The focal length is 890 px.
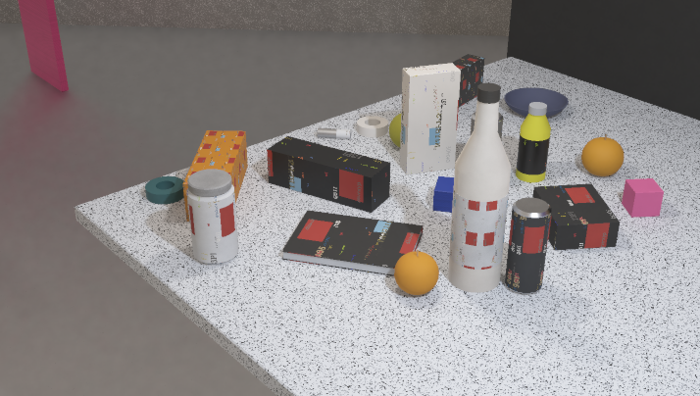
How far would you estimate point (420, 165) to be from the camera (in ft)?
5.282

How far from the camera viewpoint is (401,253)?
1.356 metres

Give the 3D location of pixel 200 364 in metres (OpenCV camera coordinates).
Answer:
(-0.363, 0.404, 2.163)

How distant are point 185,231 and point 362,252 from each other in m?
0.297

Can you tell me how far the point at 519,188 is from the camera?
156.7 centimetres

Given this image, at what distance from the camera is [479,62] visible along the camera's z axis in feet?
6.213

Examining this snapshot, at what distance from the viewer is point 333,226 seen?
56.10 inches

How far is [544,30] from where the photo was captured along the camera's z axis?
2.045 m

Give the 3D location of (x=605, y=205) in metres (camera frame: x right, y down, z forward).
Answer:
(0.403, 0.012, 1.422)

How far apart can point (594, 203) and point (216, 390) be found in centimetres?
105.4

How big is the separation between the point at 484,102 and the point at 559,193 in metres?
0.346

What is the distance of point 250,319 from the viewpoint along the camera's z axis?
48.65 inches

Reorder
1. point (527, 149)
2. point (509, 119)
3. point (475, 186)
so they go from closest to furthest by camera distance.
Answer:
point (475, 186), point (527, 149), point (509, 119)

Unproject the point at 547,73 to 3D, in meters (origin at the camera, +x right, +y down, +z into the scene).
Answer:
(0.450, -0.284, 2.051)

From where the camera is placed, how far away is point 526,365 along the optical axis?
3.775ft

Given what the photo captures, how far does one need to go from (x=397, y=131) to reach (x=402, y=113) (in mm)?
87

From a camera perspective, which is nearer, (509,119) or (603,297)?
(603,297)

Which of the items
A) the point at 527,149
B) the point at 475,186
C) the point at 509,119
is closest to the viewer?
the point at 475,186

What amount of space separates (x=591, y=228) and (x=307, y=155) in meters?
0.484

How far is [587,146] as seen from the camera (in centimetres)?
158.9

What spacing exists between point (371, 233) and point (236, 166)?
278 mm
